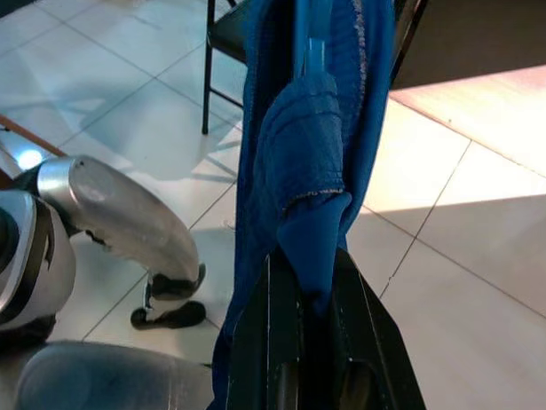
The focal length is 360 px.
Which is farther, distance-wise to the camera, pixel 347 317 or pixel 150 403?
pixel 150 403

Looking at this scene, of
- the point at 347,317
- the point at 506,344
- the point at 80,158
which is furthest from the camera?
the point at 506,344

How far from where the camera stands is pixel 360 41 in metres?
0.11

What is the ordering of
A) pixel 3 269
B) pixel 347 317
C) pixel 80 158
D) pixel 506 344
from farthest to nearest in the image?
pixel 506 344 → pixel 80 158 → pixel 3 269 → pixel 347 317

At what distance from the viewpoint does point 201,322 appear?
88.7 centimetres

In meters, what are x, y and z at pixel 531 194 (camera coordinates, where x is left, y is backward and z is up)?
(-0.763, -1.038, 0.030)

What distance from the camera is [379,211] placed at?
101.4cm

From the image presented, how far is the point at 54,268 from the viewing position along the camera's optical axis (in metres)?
0.33

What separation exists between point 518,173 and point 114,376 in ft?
3.92

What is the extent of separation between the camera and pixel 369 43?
0.353ft

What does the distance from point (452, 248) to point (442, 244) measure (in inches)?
1.06

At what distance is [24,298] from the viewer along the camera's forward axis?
0.30m

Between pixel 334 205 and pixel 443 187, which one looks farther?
pixel 443 187

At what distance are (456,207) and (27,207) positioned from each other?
1.03 metres

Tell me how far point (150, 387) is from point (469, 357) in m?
0.77

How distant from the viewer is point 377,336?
0.218 ft

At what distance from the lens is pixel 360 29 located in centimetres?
10.6

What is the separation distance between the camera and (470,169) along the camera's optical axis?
108.4 centimetres

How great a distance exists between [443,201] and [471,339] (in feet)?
1.25

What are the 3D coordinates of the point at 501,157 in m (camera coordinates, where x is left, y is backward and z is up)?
(-0.717, -1.103, 0.150)

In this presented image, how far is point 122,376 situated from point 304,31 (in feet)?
1.19

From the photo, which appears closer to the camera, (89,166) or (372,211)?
(89,166)

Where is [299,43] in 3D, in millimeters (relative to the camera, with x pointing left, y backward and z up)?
(-8, -107, 49)
